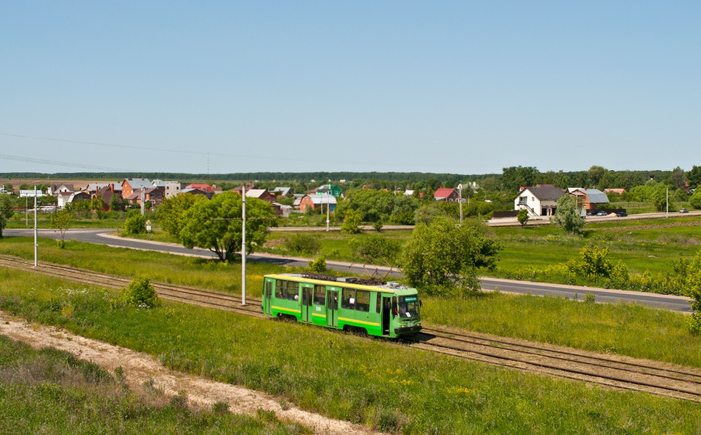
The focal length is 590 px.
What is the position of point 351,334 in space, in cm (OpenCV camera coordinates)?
(7, 575, 2899)

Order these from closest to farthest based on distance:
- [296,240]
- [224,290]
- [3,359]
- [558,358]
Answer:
[3,359], [558,358], [224,290], [296,240]

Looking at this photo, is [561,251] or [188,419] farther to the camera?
[561,251]

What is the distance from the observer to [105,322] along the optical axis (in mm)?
30652

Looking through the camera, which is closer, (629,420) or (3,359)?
(629,420)

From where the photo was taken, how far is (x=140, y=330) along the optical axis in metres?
29.0

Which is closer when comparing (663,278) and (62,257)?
(663,278)

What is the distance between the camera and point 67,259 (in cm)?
6076

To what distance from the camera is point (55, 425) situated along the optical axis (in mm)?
15044

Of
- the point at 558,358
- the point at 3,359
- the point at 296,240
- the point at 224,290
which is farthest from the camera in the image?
the point at 296,240

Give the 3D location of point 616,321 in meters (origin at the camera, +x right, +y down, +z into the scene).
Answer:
(14.33, 5.61, 31.89)

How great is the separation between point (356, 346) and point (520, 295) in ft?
59.6

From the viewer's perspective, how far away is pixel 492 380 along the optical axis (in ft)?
69.7

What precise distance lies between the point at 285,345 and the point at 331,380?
5.59m

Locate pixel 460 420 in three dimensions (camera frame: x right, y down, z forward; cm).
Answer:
(317, 585, 1696)

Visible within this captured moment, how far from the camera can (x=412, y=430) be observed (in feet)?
54.7

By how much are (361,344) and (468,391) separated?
25.3 feet

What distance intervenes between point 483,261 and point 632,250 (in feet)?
124

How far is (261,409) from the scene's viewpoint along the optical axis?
1874 cm

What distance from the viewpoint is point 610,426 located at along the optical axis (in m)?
16.6

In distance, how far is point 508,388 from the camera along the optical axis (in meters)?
20.4

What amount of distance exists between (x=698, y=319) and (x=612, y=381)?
9.60 metres

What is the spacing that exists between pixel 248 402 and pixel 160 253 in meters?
54.4
